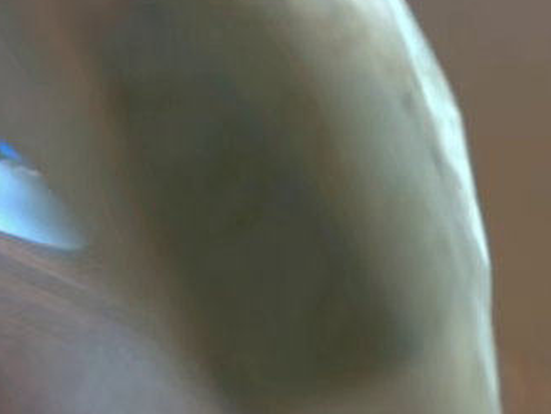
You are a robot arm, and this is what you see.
Which of the two, the surface at (x=525, y=178) or the surface at (x=19, y=396), is further from the camera? Tell me briefly.

I'd go with the surface at (x=525, y=178).

Which of the two, the surface at (x=545, y=404) or the surface at (x=30, y=398), is further from the camera? Tell me briefly.

I'd go with the surface at (x=545, y=404).

Which of the two, the surface at (x=548, y=312) or the surface at (x=483, y=66), is further from the camera? Tell me briefly.

I'd go with the surface at (x=548, y=312).

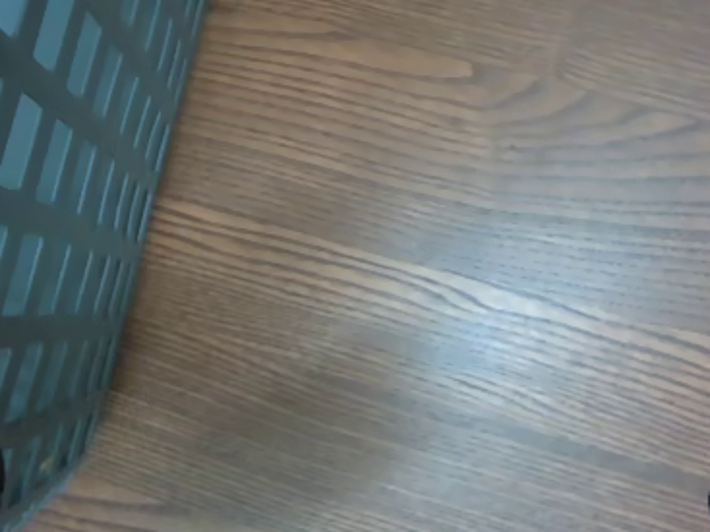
Which of the two, the surface at (x=24, y=8) or the surface at (x=147, y=474), is further from the camera? Tell me briefly.

I'd go with the surface at (x=147, y=474).

Which of the two, the surface at (x=527, y=258) or the surface at (x=136, y=91), is further from the camera? Tell me briefly.

I'd go with the surface at (x=527, y=258).

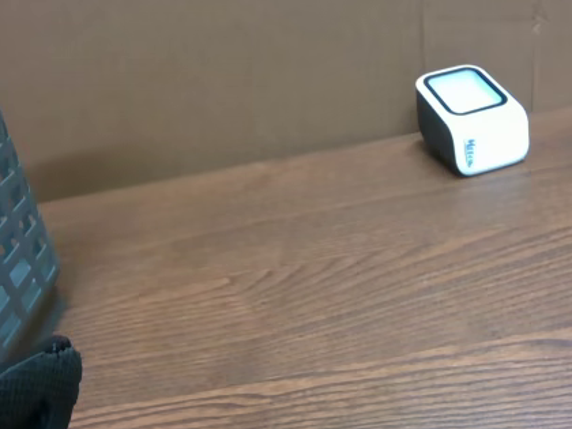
Which of the two, the surface at (x=345, y=204) or the cardboard wall at (x=219, y=55), is further from the camera? Tell me briefly.

I'd go with the cardboard wall at (x=219, y=55).

Which of the two, the surface at (x=57, y=6) or the surface at (x=492, y=373), is further from the camera? Tell me briefly.

I'd go with the surface at (x=57, y=6).

